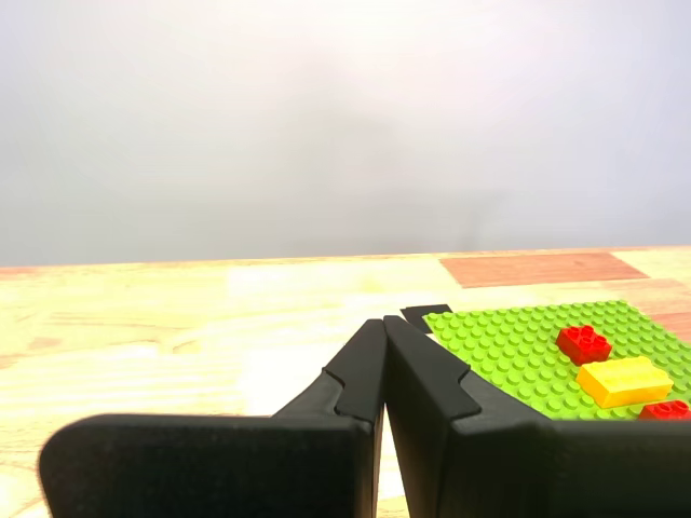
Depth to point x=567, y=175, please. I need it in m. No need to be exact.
1.16 m
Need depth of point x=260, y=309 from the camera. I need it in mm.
423 mm
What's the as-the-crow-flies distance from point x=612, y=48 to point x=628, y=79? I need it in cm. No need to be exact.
10 cm
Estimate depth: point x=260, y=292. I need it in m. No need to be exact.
0.45 m
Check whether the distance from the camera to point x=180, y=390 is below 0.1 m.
no
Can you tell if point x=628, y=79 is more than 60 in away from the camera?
no
